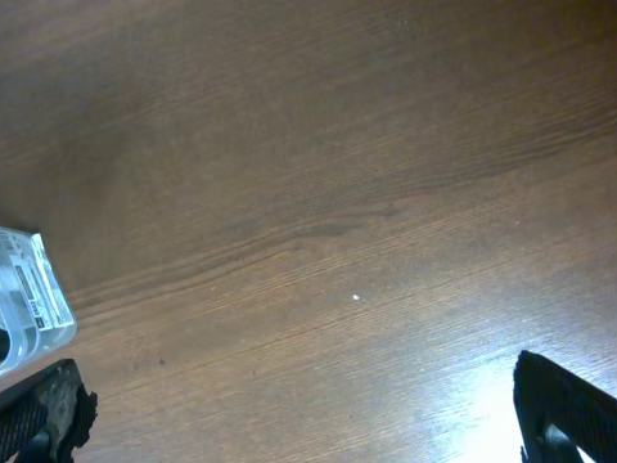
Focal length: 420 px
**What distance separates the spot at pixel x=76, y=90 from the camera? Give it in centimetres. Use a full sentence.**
The spot at pixel x=76, y=90 lies at roughly 40.6 cm from the camera.

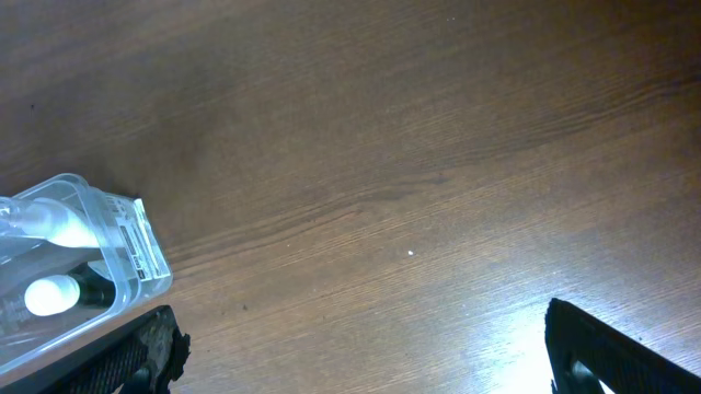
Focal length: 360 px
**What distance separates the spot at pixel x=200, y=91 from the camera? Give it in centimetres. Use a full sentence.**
The spot at pixel x=200, y=91 lies at roughly 41.7 cm from the camera.

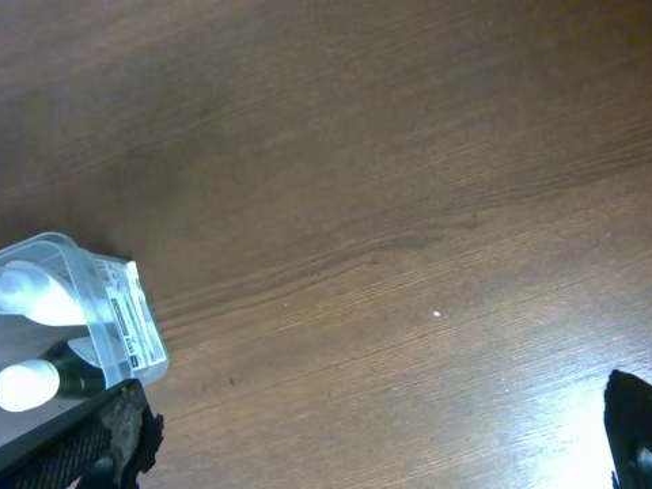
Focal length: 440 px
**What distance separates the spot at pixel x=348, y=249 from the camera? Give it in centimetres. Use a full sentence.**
The spot at pixel x=348, y=249 lies at roughly 39.4 cm from the camera.

